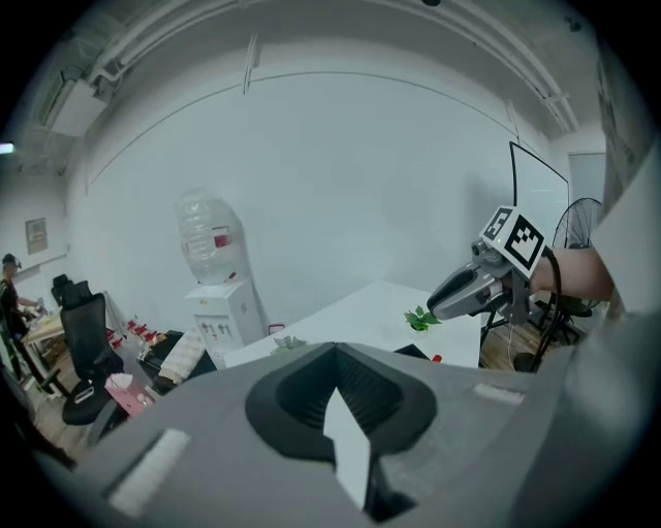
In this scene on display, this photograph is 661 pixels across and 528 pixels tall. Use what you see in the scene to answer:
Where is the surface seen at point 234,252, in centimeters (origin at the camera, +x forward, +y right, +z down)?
(78.6, -54.0, -7.3)

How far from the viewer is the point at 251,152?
0.712 m

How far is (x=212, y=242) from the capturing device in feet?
2.091

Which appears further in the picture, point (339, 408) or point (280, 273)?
point (280, 273)

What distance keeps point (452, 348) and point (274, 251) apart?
944mm

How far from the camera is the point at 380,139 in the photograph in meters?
0.732

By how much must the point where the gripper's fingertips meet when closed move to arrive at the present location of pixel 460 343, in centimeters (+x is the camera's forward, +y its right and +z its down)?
(29.0, 42.0, 21.1)

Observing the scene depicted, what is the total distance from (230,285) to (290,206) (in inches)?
21.24

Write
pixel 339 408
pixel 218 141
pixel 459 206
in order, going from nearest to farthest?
1. pixel 339 408
2. pixel 218 141
3. pixel 459 206

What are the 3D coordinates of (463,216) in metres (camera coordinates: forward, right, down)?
(0.879, 0.924, -0.347)

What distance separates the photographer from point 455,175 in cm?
80.0

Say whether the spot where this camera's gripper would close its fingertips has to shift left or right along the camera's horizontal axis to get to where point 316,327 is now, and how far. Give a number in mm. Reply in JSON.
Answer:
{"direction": "left", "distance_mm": 65}

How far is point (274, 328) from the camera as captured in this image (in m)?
0.933

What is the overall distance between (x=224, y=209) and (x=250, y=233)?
198 mm

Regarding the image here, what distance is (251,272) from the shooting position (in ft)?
2.968

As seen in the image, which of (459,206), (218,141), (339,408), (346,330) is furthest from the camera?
(459,206)

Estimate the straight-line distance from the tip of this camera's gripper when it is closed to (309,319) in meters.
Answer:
0.536

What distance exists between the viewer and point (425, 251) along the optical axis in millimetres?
929

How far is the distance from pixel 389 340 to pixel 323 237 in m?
0.623

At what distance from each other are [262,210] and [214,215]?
10.31 inches

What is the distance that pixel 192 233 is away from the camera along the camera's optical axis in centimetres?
58.3

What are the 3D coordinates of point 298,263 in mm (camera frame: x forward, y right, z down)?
(909, -194, -10)

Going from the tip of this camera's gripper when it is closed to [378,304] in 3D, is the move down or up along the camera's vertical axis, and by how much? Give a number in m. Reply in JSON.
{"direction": "down", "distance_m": 0.130}

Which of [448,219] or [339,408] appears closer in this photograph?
[339,408]

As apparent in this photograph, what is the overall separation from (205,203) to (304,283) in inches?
27.15

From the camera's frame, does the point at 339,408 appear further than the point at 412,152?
No

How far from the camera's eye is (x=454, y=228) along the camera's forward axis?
90.0 centimetres
